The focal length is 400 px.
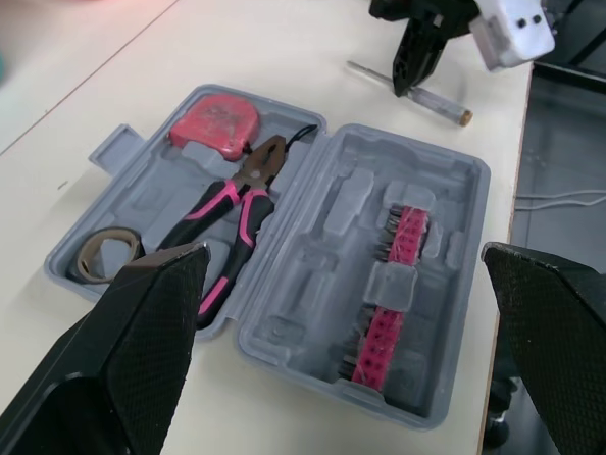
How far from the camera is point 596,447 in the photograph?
0.206ft

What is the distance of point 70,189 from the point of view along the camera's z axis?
0.302m

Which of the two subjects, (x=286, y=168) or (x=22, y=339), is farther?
(x=286, y=168)

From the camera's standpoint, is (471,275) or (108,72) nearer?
(471,275)

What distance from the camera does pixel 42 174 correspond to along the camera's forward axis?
0.311 meters

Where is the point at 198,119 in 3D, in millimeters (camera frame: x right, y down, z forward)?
(-82, -85, 317)

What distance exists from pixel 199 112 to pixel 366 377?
0.233 meters

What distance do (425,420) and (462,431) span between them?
0.028 m

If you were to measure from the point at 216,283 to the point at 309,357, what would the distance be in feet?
0.230

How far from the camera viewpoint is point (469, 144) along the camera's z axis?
0.330m

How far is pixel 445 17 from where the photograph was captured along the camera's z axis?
282 millimetres

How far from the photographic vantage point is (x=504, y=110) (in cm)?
35.5

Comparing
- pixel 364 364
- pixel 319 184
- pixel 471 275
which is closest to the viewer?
pixel 364 364

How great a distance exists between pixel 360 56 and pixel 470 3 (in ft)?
0.460

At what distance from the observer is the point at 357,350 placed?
228mm

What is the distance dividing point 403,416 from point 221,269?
13.4 centimetres

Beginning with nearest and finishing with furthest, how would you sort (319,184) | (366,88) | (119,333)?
(119,333)
(319,184)
(366,88)

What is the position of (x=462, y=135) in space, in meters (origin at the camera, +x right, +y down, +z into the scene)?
(0.135, -0.078, 0.336)

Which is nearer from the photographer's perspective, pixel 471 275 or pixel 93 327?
pixel 93 327

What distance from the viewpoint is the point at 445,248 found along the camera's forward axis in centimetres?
26.3

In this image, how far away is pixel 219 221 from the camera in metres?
0.276

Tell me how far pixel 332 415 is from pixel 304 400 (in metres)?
0.016

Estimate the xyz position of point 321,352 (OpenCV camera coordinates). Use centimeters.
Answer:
(1.1, 7.1, 22.9)
